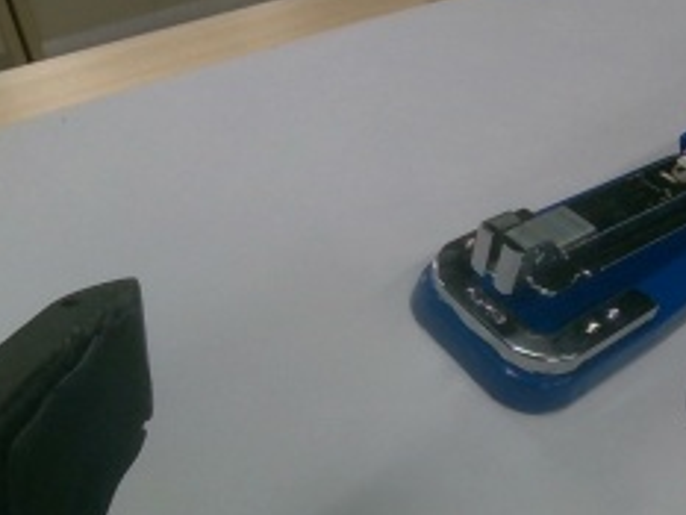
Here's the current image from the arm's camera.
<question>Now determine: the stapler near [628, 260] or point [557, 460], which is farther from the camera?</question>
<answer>the stapler near [628, 260]</answer>
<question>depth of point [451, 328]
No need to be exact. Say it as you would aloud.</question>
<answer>one hundred seventy-eight millimetres</answer>
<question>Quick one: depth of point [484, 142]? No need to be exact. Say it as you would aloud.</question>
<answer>two hundred sixty-four millimetres</answer>
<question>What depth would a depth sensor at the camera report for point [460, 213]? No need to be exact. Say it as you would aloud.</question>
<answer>two hundred thirty millimetres</answer>
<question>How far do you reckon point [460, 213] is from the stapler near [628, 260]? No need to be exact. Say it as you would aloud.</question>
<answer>sixty-five millimetres</answer>
